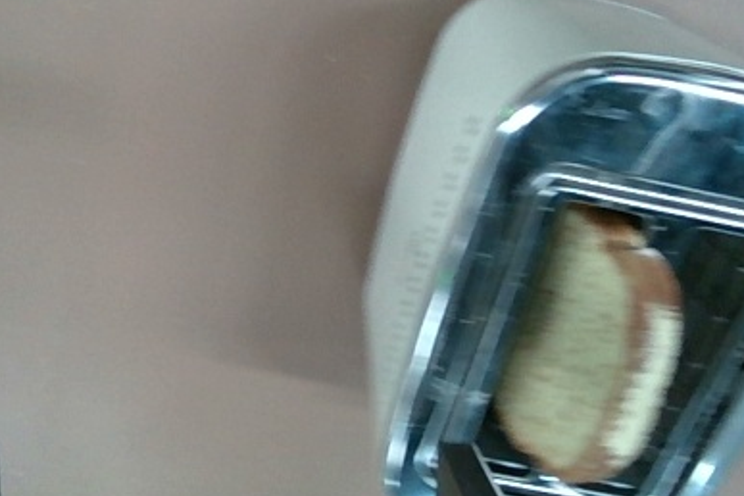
how far left or right do the fingers have to go to be in line with the bread at x=587, y=372
=> right by 5 inches
For this image, determine the depth of the bread at x=587, y=372.
=> around 11 inches
